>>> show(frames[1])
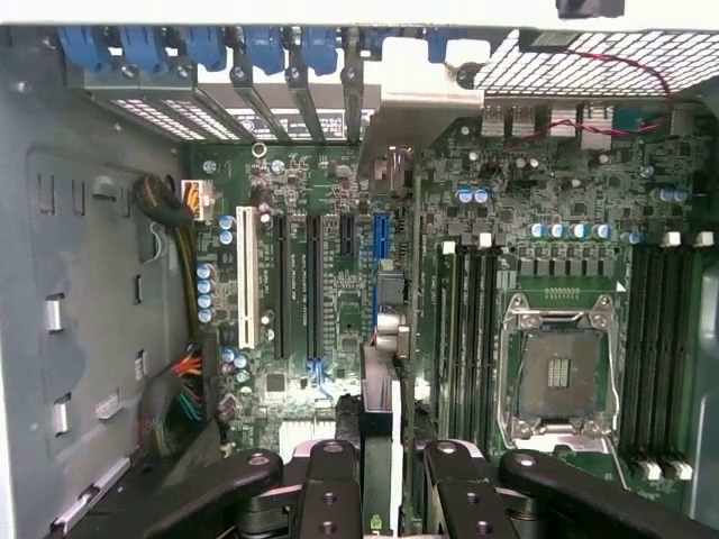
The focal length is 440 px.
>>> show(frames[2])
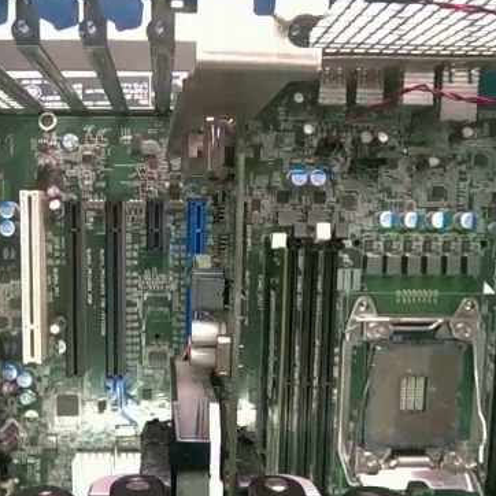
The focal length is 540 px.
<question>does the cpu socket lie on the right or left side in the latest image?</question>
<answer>Right</answer>
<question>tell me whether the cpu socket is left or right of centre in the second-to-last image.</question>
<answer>Right</answer>
